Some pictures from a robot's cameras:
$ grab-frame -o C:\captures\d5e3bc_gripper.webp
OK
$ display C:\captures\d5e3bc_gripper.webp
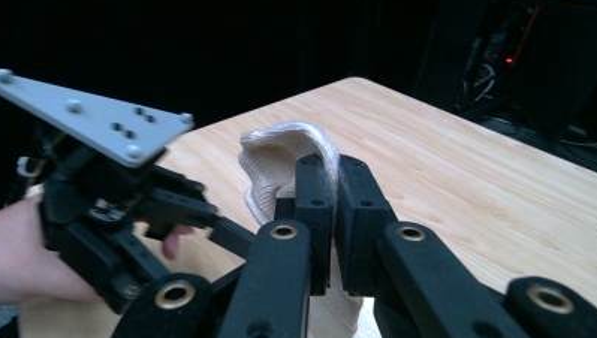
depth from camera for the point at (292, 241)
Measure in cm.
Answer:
6.8 centimetres.
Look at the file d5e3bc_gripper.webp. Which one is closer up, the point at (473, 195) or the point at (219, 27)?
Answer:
Pretty sure it's the point at (473, 195).
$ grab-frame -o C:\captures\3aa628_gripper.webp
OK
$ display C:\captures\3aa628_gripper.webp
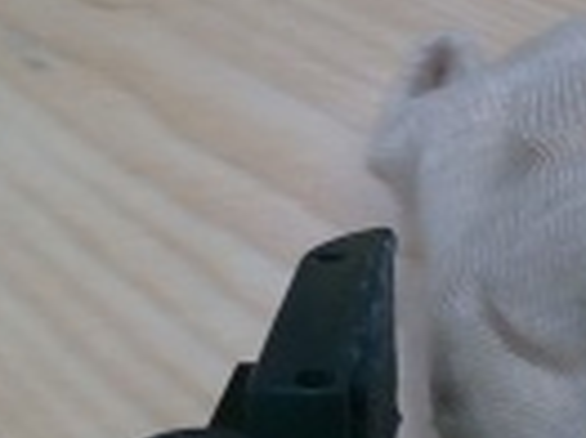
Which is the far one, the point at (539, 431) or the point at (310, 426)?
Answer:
It's the point at (539, 431).
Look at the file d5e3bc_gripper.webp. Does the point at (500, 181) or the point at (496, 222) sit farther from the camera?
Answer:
The point at (500, 181) is more distant.
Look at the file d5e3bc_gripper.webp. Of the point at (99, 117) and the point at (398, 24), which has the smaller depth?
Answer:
The point at (99, 117).
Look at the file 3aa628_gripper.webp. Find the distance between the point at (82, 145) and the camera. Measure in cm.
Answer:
The point at (82, 145) sits about 19.8 centimetres away.
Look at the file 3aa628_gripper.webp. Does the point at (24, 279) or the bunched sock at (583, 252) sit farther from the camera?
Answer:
The point at (24, 279) is farther.
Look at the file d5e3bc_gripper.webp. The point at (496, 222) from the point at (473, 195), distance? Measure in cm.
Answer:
Just about 4.2 centimetres.
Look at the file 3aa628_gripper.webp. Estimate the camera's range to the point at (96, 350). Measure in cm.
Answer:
Estimated at 16.9 centimetres.
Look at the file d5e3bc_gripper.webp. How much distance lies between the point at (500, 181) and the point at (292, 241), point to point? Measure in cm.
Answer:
Best guess: 41.1 centimetres.
